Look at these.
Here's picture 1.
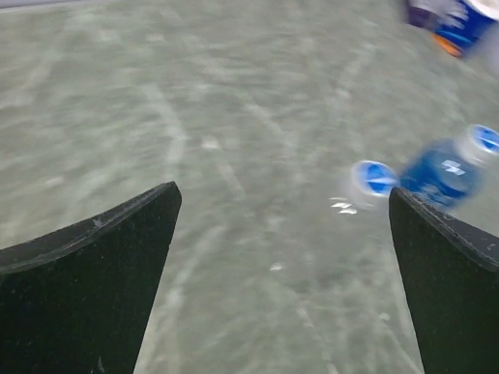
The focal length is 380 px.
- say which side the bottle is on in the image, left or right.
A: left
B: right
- B
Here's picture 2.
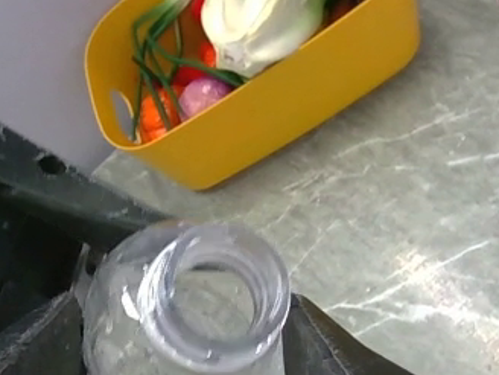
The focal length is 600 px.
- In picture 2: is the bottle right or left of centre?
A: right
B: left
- B
